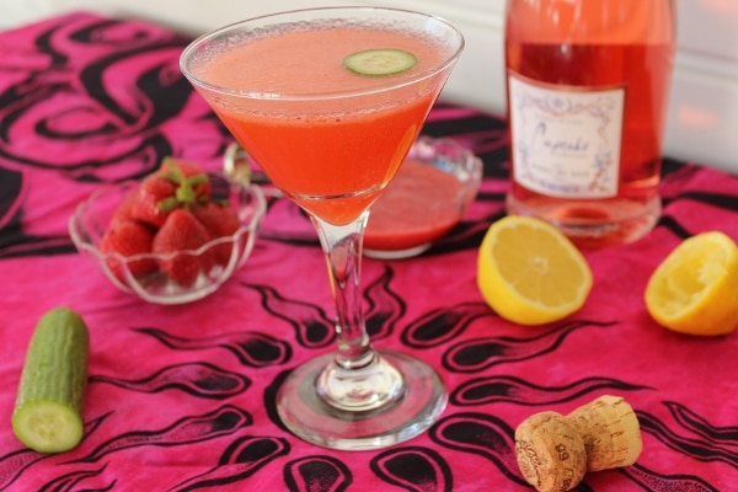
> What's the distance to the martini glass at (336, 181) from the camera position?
25.1 inches
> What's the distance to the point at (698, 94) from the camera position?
33.7 inches
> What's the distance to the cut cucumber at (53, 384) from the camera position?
26.3 inches
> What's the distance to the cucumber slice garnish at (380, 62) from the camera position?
24.9 inches
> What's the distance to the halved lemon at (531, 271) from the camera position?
28.6 inches
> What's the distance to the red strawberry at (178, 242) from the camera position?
29.7 inches
